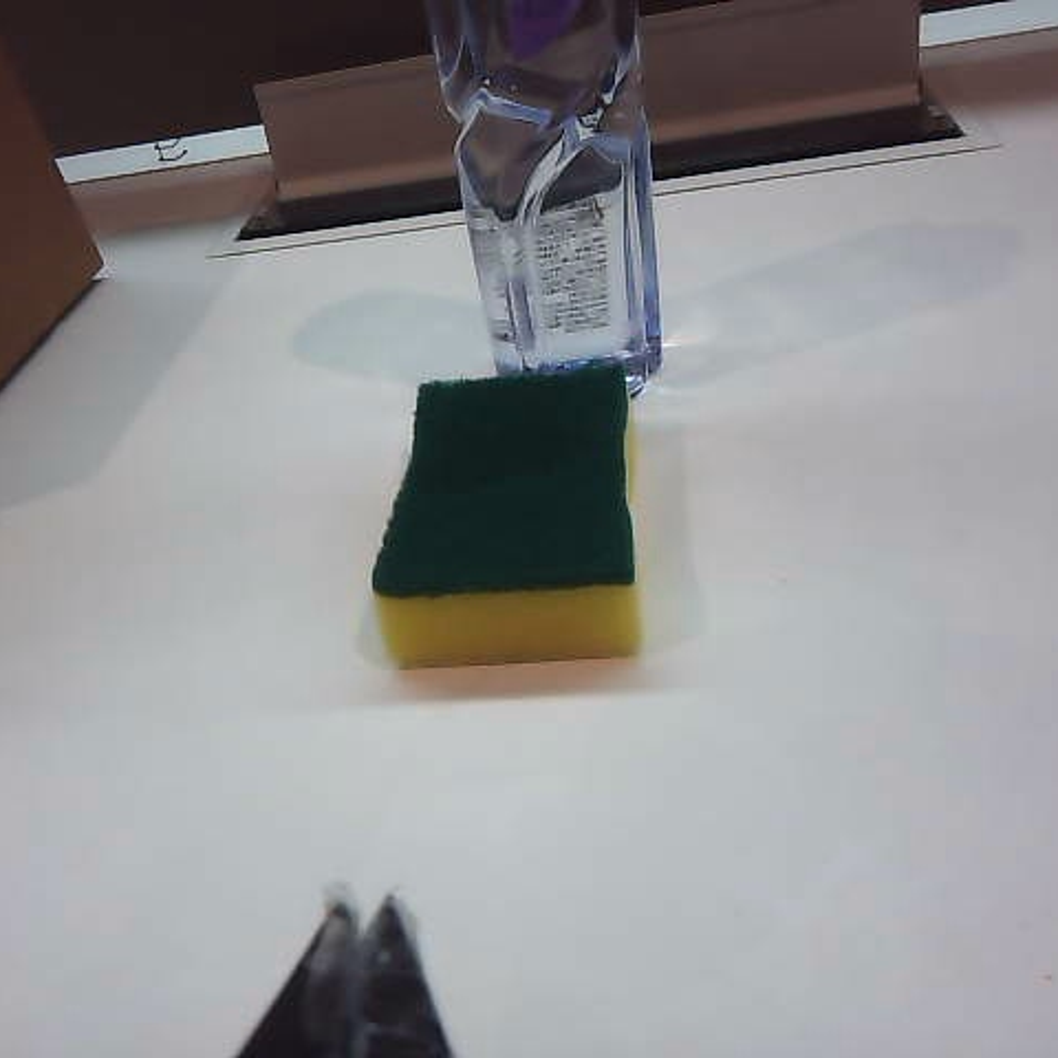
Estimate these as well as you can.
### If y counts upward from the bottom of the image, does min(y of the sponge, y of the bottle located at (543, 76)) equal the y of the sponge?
yes

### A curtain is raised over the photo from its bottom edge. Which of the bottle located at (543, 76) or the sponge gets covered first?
the sponge

